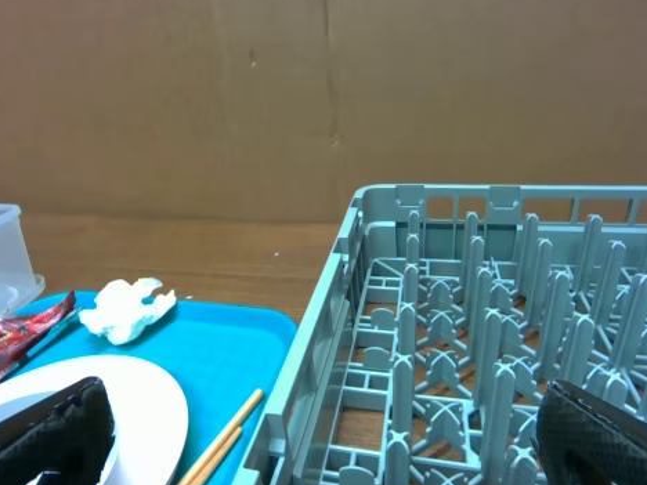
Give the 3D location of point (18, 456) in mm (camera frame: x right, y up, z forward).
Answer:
(-46, -33, 68)

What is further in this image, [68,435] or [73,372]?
[73,372]

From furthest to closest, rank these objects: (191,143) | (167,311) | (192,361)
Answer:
1. (191,143)
2. (167,311)
3. (192,361)

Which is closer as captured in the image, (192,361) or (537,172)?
(192,361)

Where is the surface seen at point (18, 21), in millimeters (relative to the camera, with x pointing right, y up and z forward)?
(-436, 317, 631)

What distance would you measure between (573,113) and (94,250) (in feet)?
2.085

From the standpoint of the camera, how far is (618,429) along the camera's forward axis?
71mm

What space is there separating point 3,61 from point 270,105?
0.431m

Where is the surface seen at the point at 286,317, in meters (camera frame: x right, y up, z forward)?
(-0.034, -0.069, 0.414)

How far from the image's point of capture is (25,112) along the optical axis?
2.299 ft

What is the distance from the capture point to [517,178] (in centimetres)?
56.1

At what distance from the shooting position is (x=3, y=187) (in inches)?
31.01

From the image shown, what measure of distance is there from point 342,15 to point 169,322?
396 mm

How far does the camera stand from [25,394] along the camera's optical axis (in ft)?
1.093

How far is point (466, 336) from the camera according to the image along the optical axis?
39.2cm

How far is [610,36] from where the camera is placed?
473 millimetres

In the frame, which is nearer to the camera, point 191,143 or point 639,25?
point 639,25

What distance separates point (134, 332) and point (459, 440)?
0.942 ft

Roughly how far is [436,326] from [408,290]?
53mm

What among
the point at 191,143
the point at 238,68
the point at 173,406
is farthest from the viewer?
the point at 191,143

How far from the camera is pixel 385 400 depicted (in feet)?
1.056

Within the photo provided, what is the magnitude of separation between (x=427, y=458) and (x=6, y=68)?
0.784 meters

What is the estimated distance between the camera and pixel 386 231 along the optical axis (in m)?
0.485
